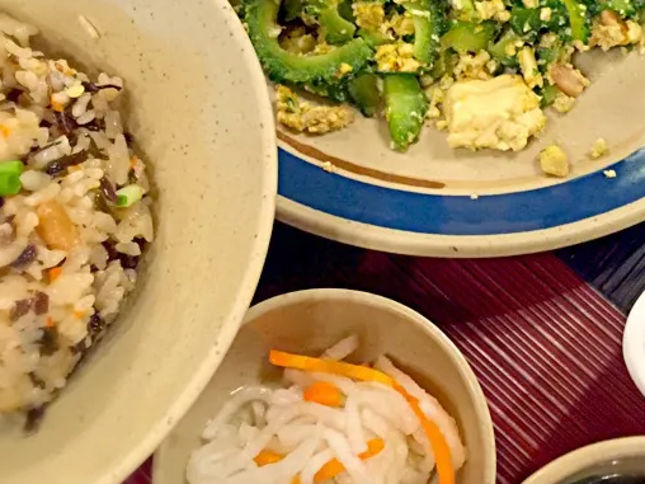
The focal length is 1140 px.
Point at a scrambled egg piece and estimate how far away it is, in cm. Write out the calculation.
Pixel: (492, 114)
Opposite edges: (443, 116), (542, 112)
Apparent span = √((542 − 443)² + (116 − 112)²) = 99 px
Real span ≈ 2.8 cm
Depth = focal length × real span / apparent span = 1140 × 2.8 / 99 = 32.2 cm
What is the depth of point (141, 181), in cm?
27.1
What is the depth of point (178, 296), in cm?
25.5
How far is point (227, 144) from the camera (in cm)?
25.8
